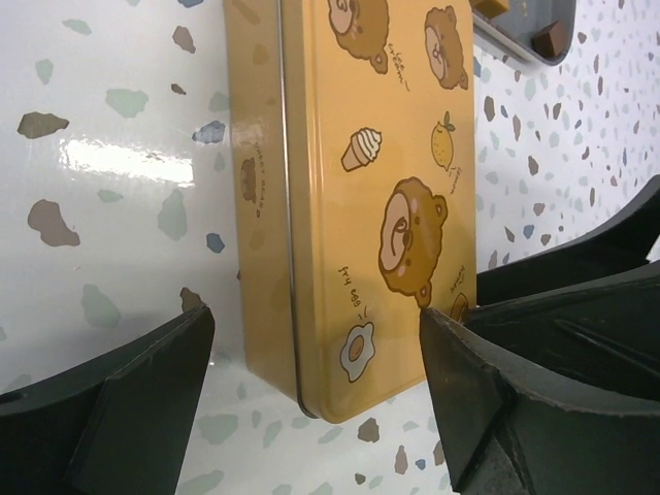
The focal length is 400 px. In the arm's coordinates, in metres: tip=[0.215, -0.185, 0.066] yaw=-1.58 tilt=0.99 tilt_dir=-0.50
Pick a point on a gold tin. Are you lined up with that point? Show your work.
Gold tin: pixel (382, 186)
Going straight down, the gripper lands at: (314, 317)
Error right in the picture: about 0.029 m
Error up in the picture: about 0.049 m
Picture right, in the arm's axes = (cos(yaw), sin(yaw)) = (cos(-1.58), sin(-1.58)) = (-0.009, -1.000)
Picture up, in the arm's axes = (-sin(yaw), cos(yaw)) = (1.000, -0.009)
Move = error right * picture right + error up * picture up = 0.029 * (-0.009, -1.000) + 0.049 * (1.000, -0.009) = (0.049, -0.029) m
New position = tip + move = (0.215, -0.185) + (0.049, -0.029) = (0.264, -0.214) m
Distance to move = sqrt(0.049^2 + (-0.029)^2) = 0.057 m
Lined up (within 0.02 m)? 0.057 >= 0.02, so no
